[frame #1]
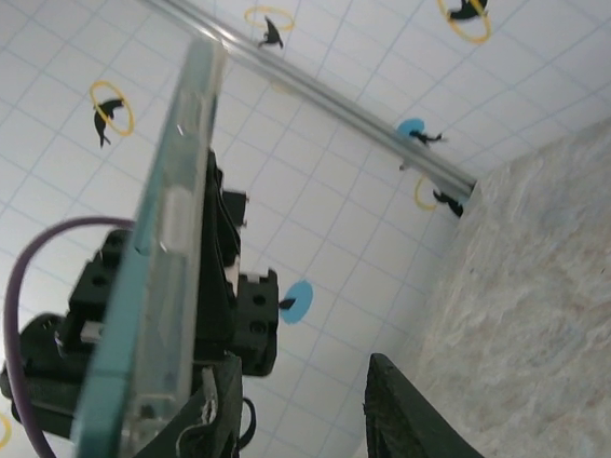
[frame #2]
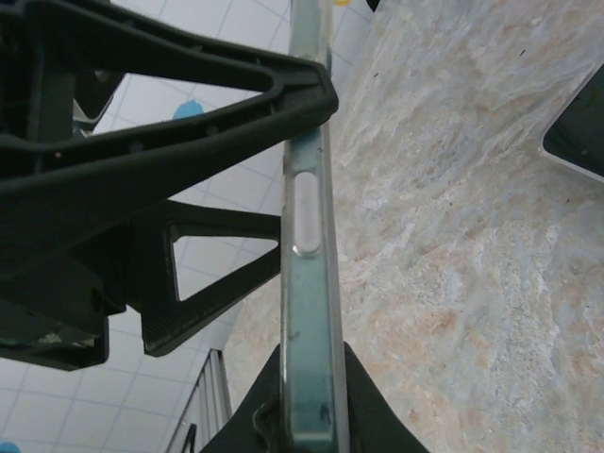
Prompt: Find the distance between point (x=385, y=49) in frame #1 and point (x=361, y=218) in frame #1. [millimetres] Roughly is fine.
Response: Straight line: 314 mm.

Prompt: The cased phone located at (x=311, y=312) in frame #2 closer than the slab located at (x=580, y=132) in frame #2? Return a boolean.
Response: true

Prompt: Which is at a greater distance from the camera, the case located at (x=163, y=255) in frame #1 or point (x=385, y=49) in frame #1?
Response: Point (x=385, y=49) in frame #1 is farther.

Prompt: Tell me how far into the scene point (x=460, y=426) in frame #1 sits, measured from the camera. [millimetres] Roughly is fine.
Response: Its depth is about 497 mm.

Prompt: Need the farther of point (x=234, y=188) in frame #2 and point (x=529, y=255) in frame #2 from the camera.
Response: Point (x=234, y=188) in frame #2 is the farther one.

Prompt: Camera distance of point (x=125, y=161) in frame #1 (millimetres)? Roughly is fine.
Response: It's about 754 mm away.

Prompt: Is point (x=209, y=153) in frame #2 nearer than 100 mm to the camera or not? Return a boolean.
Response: true

